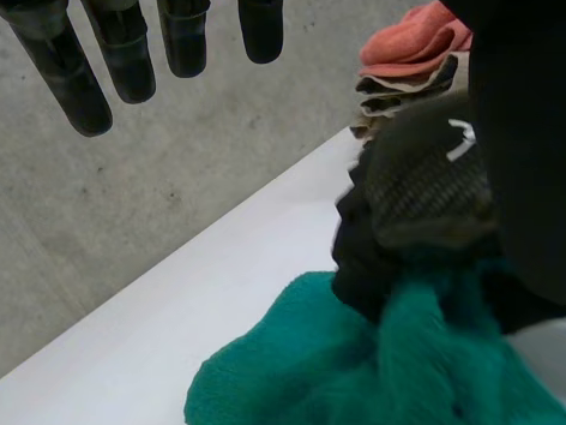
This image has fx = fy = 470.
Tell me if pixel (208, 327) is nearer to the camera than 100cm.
yes

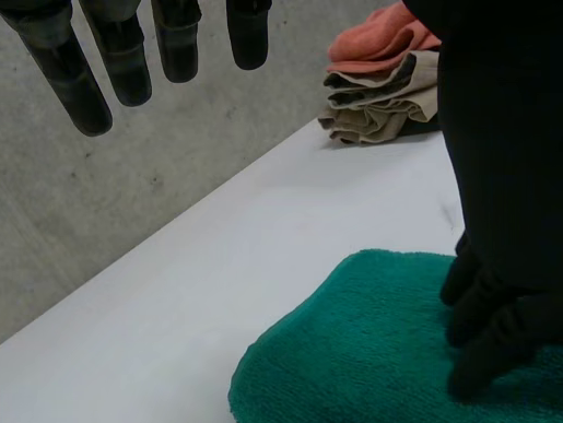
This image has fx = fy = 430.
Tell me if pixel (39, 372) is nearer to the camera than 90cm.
yes

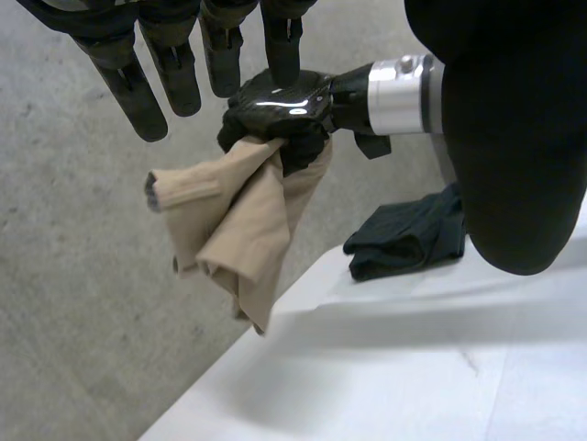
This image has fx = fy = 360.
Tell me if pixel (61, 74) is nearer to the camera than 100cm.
yes

